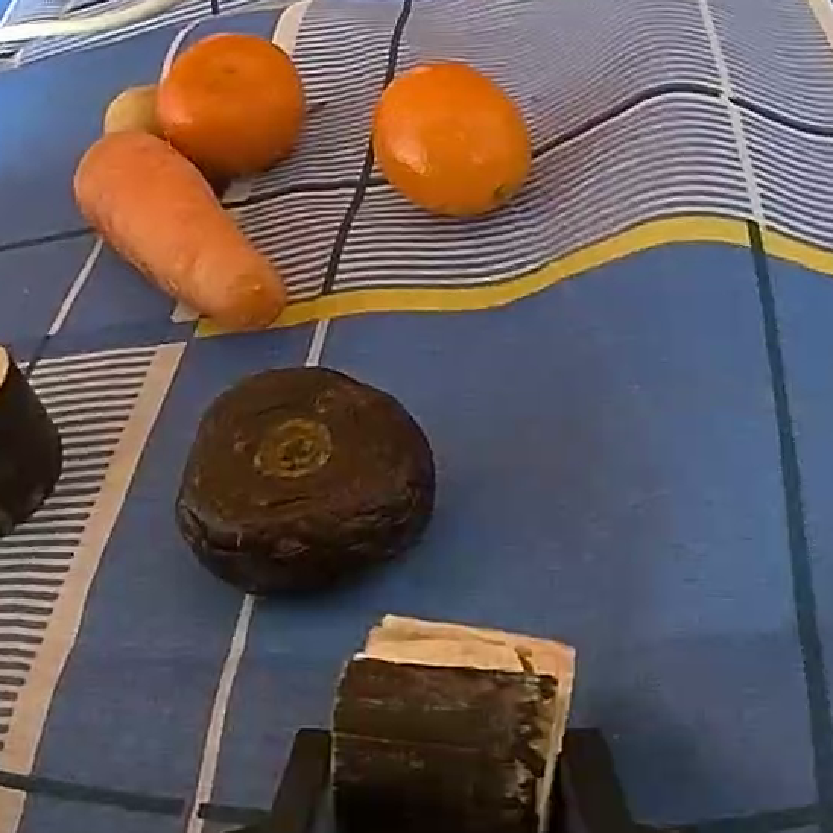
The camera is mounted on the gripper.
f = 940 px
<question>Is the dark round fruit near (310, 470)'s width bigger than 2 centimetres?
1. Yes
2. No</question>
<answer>1</answer>
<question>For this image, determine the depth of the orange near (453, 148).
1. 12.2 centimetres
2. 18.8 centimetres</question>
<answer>2</answer>
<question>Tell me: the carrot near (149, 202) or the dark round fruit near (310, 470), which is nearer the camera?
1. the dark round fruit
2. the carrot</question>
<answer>1</answer>
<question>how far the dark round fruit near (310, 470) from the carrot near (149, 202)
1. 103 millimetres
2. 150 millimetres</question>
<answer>1</answer>
